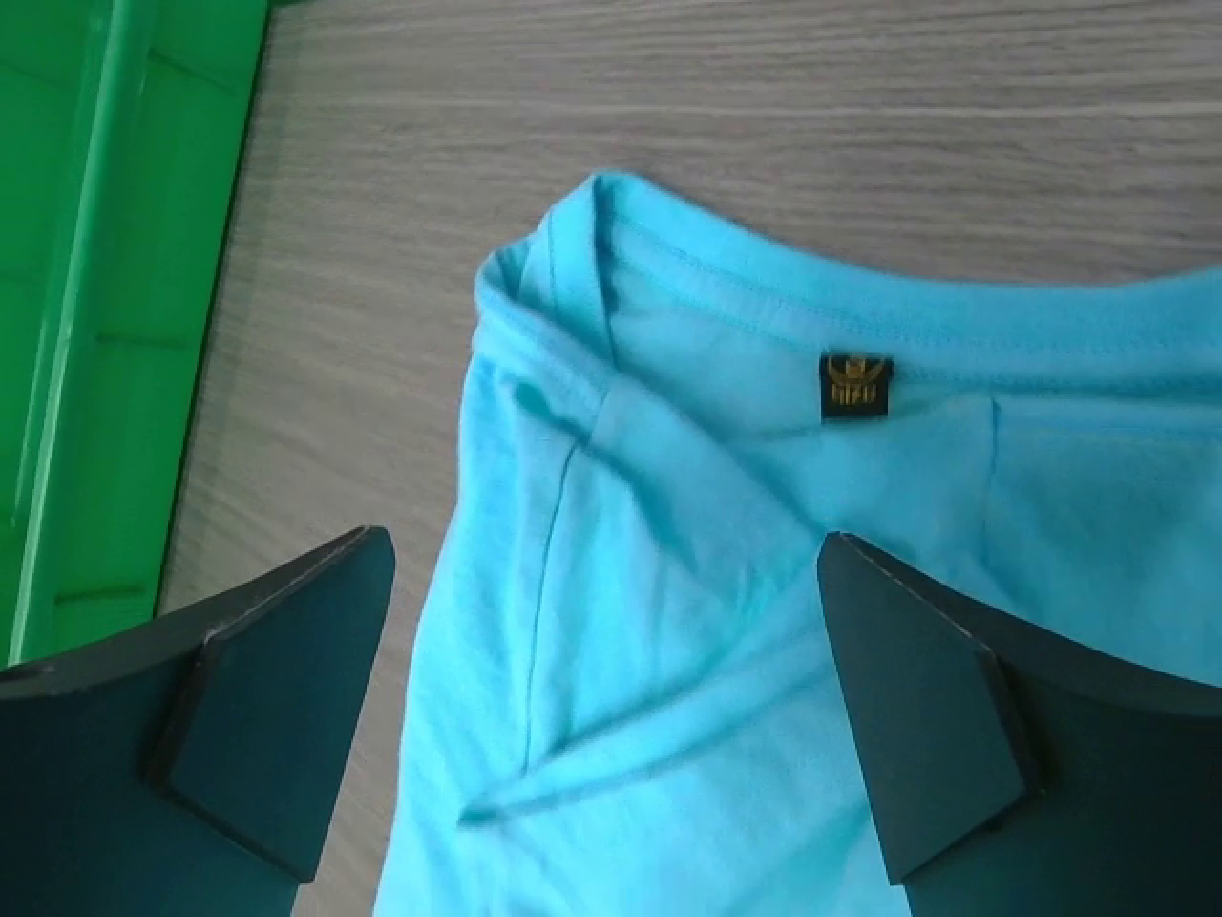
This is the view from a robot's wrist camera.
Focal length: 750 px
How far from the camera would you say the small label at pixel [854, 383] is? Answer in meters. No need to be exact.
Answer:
0.17 m.
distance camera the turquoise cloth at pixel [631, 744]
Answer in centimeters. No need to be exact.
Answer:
20 cm.
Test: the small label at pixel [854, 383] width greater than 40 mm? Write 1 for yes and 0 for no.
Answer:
0
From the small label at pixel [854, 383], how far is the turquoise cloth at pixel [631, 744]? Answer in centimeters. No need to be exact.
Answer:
11 cm.
